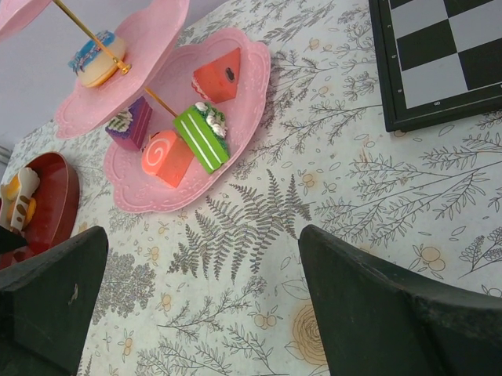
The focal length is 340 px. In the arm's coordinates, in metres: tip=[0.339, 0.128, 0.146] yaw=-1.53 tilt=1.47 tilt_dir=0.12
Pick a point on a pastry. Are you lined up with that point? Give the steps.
Pastry: pixel (126, 128)
Spot straight below the gripper: (324, 299)
Offset right in the picture ≈ -0.203 m
Offset up in the picture ≈ 0.246 m
Picture right, in the arm's axes = (cos(yaw), sin(yaw)) = (cos(-1.53), sin(-1.53)) = (0.041, -0.999)
Picture up, in the arm's axes = (-sin(yaw), cos(yaw)) = (0.999, 0.041)
Move = offset right · picture right + offset up · picture up = -0.203 · (0.041, -0.999) + 0.246 · (0.999, 0.041) = (0.237, 0.213) m
Target = tip + move = (0.339, 0.128) + (0.237, 0.213) = (0.576, 0.341) m
Distance to move = √(0.237² + 0.213²) = 0.319 m
Lined up (within 0.02 m)? 0.319 ≥ 0.02, so no
